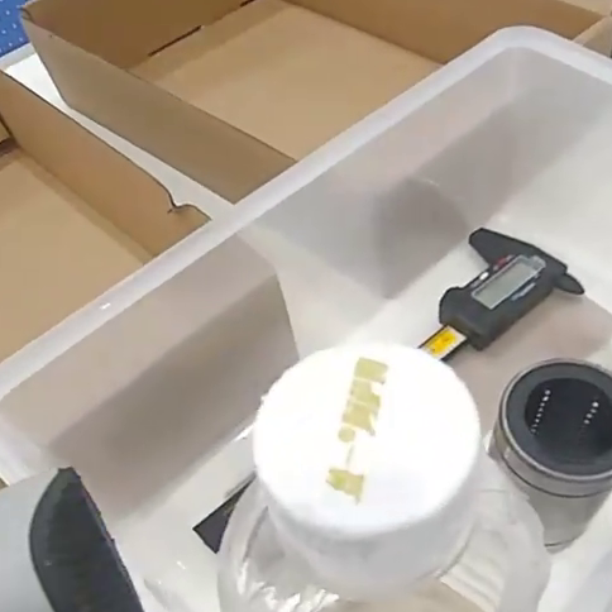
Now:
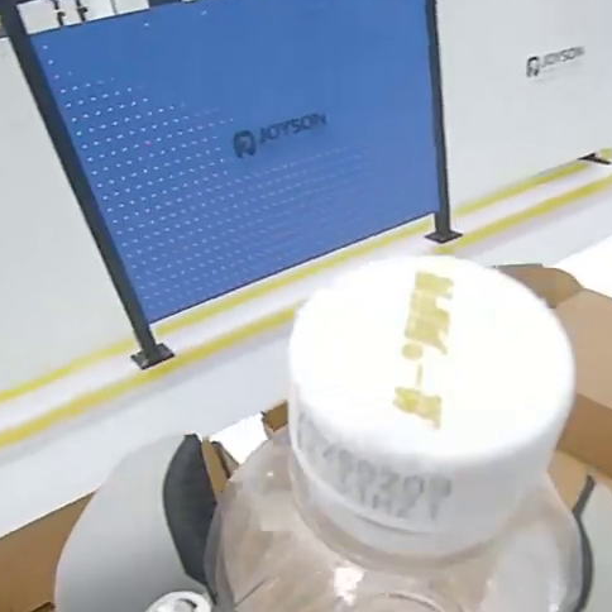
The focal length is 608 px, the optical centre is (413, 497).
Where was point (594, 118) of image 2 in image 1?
out of view
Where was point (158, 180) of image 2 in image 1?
out of view
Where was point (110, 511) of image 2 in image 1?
moved
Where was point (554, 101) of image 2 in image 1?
out of view
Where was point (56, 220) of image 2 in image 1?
out of view
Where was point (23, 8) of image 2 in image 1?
out of view
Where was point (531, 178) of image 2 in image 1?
out of view
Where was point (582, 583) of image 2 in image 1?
moved
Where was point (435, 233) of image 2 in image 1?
out of view
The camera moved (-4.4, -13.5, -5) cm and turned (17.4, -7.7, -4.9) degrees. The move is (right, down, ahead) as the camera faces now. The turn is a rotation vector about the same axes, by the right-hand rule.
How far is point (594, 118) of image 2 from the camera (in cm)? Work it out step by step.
Match in image 1: out of view, so can't triangulate
Depth by eye ≈ 331.9 cm
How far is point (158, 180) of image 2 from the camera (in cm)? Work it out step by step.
Match in image 1: out of view, so can't triangulate
Depth by eye ≈ 204.1 cm
